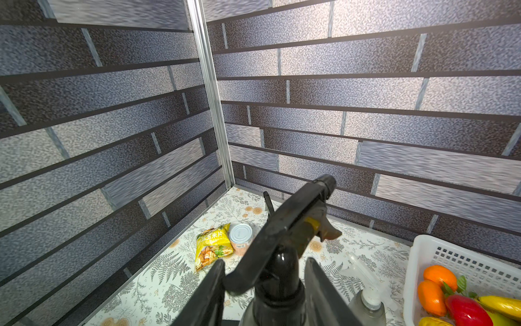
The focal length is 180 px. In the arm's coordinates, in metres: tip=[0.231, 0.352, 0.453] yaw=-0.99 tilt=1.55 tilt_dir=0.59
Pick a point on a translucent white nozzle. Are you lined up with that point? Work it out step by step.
Translucent white nozzle: pixel (362, 270)
Where the gripper would land, going straight down: (264, 268)
Offset right in the picture ~ 0.156 m
Offset up in the picture ~ 0.149 m
Picture right, in the arm's axes = (cos(yaw), sin(yaw)) = (cos(-0.99), sin(-0.99)) = (0.549, -0.836)
Picture up, in the arm's axes = (-sin(yaw), cos(yaw)) = (0.836, 0.549)
Move = offset right * picture right + offset up * picture up = 0.156 * (0.549, -0.836) + 0.149 * (0.836, 0.549) = (0.210, -0.049) m
New position = tip + move = (0.231, 0.352) + (0.210, -0.049) = (0.441, 0.303) m
Length of the move = sqrt(0.210**2 + (-0.049)**2) = 0.216 m
Lined up (within 0.02 m)? 0.216 >= 0.02, so no
